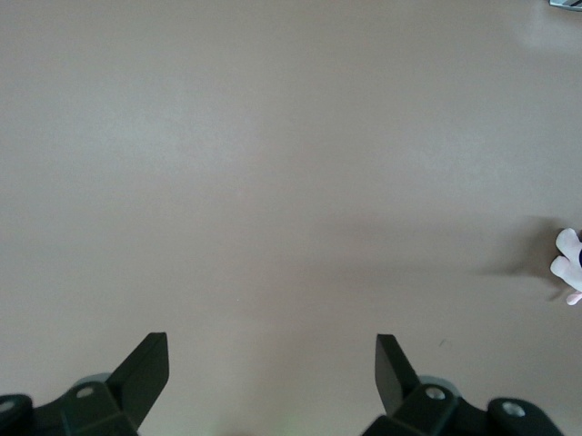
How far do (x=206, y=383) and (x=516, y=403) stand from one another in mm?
685

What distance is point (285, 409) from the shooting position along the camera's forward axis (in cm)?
70.3

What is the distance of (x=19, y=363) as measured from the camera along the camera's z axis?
66.5 centimetres

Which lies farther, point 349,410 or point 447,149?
point 349,410

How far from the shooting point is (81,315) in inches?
25.90

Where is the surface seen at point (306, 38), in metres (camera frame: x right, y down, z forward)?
(0.023, -0.318, 0.608)

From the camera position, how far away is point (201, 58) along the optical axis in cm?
60.4

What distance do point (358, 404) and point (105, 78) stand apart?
0.78 metres

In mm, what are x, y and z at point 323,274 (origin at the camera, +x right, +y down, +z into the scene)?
(56, 100, 669)

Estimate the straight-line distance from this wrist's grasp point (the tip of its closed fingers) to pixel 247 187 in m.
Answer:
0.50

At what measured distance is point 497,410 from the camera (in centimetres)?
9.6

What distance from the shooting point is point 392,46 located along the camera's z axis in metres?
0.62

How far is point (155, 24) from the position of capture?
0.59 meters

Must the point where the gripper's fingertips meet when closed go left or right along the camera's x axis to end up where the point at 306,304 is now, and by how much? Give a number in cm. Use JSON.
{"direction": "right", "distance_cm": 3.4}

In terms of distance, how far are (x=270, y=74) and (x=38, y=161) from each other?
1.430 feet

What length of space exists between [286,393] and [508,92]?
0.71 m

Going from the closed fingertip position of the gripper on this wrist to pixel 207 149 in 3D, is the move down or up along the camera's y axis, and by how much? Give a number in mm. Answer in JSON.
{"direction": "up", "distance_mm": 191}

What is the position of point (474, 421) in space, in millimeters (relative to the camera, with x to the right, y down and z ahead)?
(52, 57, 100)

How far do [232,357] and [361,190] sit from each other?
406 mm

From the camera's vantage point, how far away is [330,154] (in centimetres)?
63.8

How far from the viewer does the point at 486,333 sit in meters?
0.70

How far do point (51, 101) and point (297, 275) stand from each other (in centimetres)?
53.1

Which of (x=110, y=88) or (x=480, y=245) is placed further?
(x=480, y=245)

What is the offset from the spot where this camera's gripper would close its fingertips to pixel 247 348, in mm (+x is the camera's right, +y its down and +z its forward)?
(-79, 183, 518)
